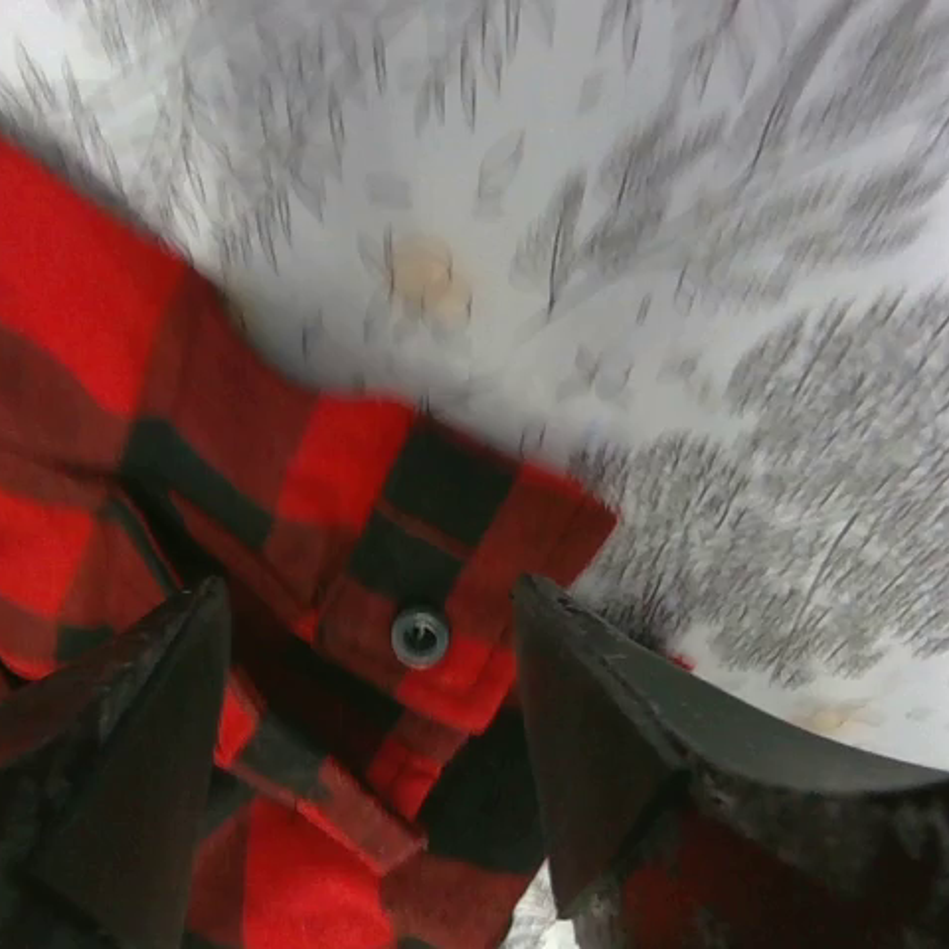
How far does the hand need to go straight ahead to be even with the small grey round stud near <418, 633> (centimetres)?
0.7 centimetres

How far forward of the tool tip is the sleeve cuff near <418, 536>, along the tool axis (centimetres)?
1.7 centimetres

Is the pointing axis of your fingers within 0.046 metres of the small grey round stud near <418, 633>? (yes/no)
yes

